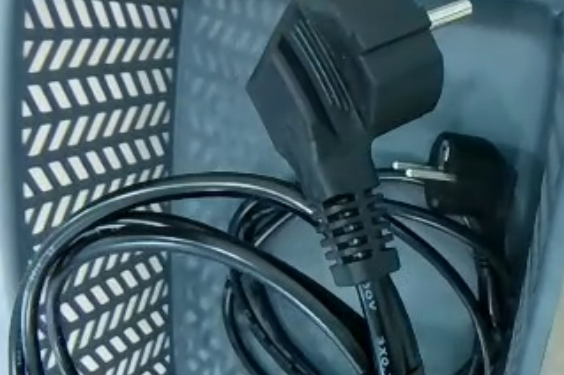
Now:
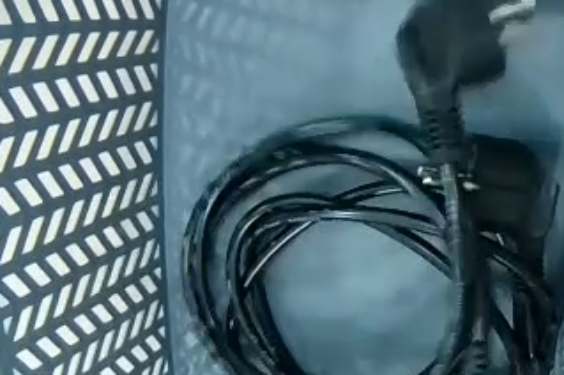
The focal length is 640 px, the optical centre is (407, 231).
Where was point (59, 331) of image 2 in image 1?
[77, 299]
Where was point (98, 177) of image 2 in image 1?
[117, 165]
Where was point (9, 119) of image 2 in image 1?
[48, 109]
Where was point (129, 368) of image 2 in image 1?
[135, 339]
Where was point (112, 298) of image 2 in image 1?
[124, 273]
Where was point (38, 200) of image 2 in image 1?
[67, 181]
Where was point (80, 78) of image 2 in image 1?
[107, 77]
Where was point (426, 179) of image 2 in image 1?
[404, 173]
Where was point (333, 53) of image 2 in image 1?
hidden
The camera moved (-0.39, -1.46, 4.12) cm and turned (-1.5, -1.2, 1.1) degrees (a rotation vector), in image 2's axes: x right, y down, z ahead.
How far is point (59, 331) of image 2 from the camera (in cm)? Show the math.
In image 1: (77, 299)
Lens distortion: too large to triangulate
Estimated depth ~ 24.6 cm
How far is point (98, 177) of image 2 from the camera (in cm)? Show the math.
In image 1: (117, 165)
Lens distortion: too large to triangulate
Estimated depth ~ 25.6 cm
